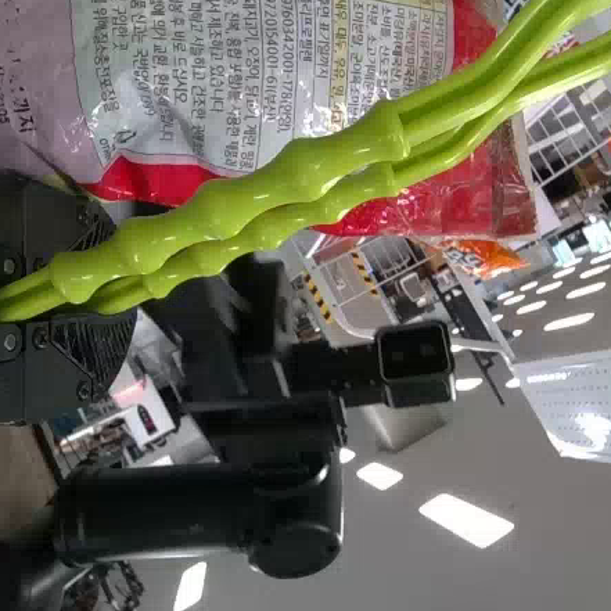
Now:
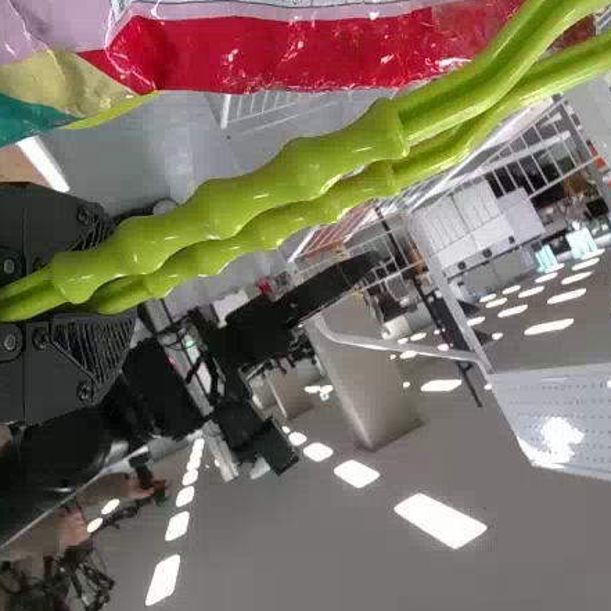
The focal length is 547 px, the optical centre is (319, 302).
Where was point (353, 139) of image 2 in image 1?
moved
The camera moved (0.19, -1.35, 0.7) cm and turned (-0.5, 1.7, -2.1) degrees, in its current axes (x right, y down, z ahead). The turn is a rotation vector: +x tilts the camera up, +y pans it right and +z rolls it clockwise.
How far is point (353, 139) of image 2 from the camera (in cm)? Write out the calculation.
Match in image 1: it moved, so can't triangulate
Depth by eye ~ 12.3 cm
